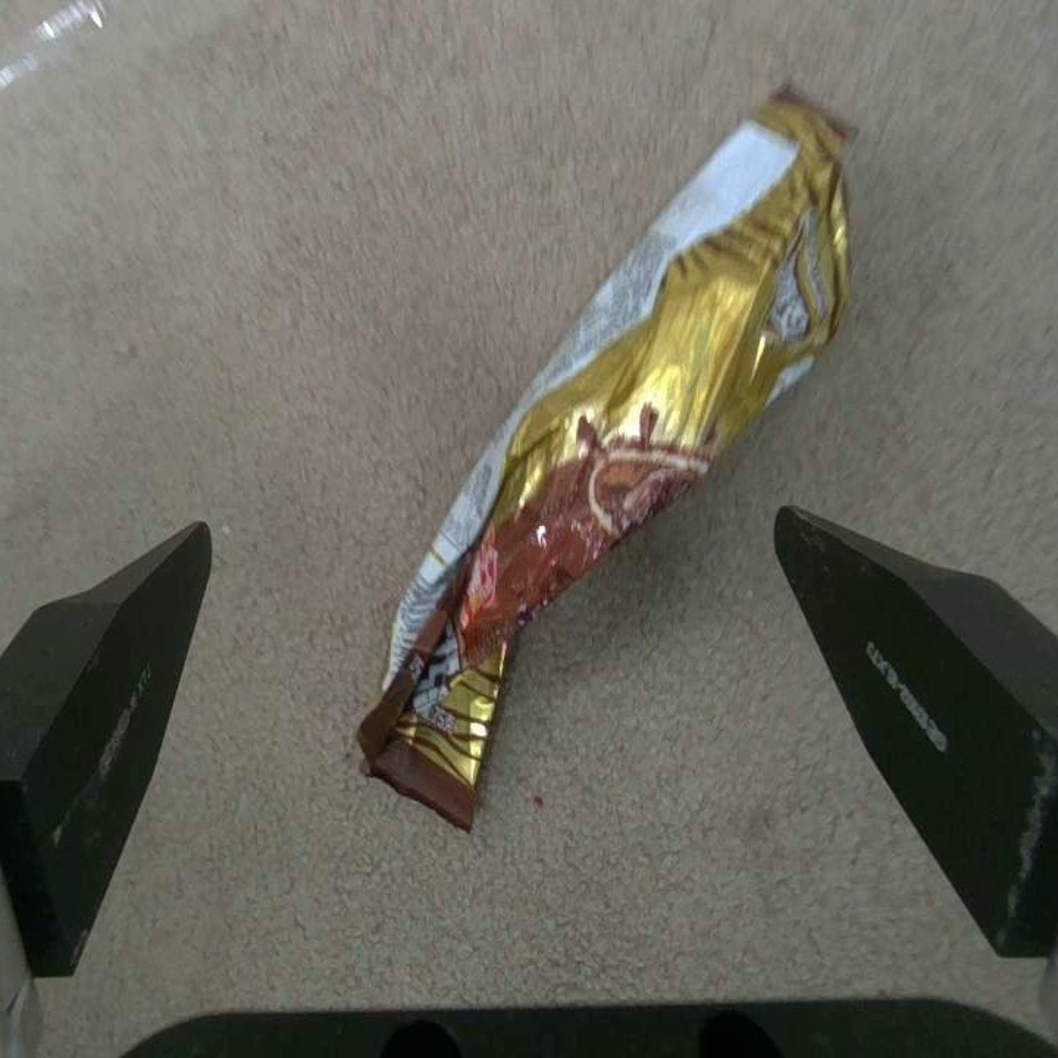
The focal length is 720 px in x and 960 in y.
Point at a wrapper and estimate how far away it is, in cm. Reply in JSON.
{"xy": [720, 310], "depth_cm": 17.1}
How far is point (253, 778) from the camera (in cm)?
24.6
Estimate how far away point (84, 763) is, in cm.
8.8
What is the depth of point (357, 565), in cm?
24.9
